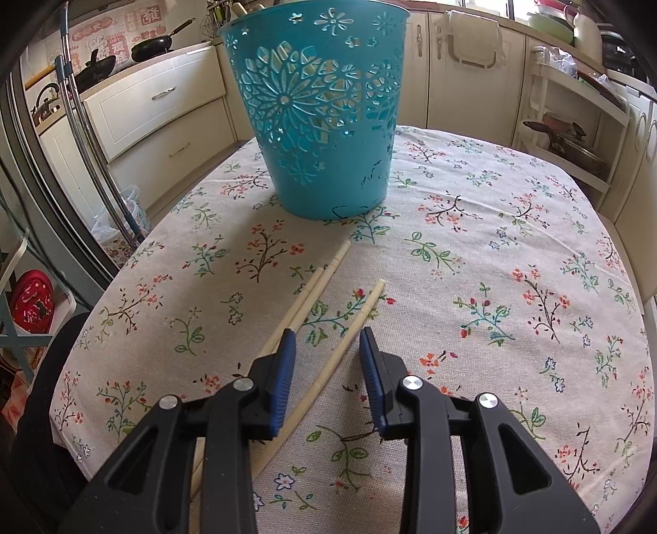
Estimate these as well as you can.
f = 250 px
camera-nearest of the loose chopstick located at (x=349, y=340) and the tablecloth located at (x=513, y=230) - the loose chopstick
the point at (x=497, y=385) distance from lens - 0.099 m
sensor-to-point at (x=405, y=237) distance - 0.172 m
